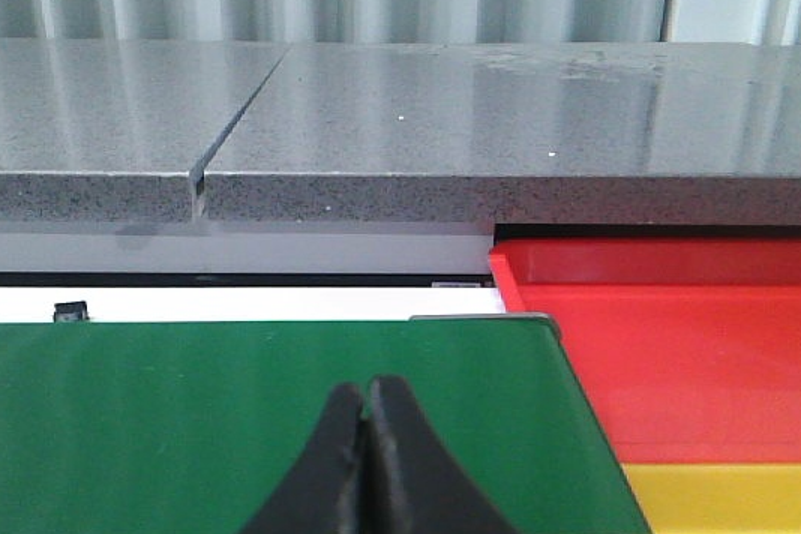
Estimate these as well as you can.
Question: As seen in the frame, on which horizontal side of the yellow plastic tray at [755, 531] are the fingertips?
Answer: Left

Question: Tell me whether the yellow plastic tray at [755, 531] needs to go down or up in the image to reach the red plastic tray at [705, 344].
Answer: Up

Question: After a forward step of 80 cm, would the gripper's fingertips sit short of the red plastic tray at [705, 344]? True or false?
Answer: False

Question: Relative to the red plastic tray at [705, 344], is the gripper on the right or the left in this photo?
Answer: Left

